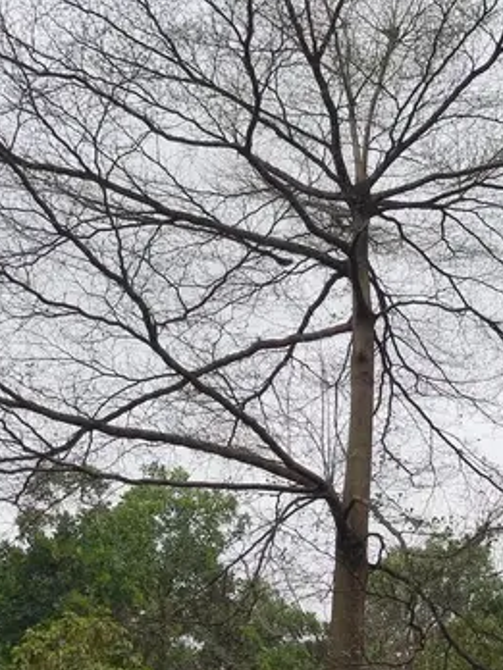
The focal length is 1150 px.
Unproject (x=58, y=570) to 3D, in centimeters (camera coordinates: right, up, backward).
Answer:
(-306, -374, -1853)

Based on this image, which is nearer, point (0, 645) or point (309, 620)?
point (309, 620)

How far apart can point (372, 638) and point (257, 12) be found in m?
3.00

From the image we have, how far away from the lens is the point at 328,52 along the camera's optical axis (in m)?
4.83

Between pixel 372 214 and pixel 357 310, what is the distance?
1.47 ft

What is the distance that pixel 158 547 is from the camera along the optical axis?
674 inches

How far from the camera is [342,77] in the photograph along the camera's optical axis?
4.93m

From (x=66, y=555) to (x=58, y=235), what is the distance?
46.0 feet

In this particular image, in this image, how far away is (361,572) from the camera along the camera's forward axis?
4367mm

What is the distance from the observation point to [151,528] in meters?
18.4

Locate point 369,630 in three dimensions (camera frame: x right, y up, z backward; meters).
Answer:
(0.58, -1.45, -5.71)

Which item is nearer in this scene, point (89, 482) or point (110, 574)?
point (89, 482)

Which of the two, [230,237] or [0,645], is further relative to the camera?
[0,645]

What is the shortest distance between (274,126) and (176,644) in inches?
104

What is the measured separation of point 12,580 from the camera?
60.4ft

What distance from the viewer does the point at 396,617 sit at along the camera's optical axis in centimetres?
599

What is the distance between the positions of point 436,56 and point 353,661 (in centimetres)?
252

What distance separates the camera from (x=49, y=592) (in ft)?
61.4

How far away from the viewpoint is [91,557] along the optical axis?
18.3 metres

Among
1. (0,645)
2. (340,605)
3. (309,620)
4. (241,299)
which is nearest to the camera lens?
(340,605)

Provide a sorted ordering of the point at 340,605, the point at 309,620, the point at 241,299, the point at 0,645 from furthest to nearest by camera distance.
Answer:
the point at 0,645
the point at 309,620
the point at 241,299
the point at 340,605

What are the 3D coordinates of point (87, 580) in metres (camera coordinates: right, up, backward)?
(-2.58, -3.87, -18.40)

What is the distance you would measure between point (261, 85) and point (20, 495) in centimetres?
183
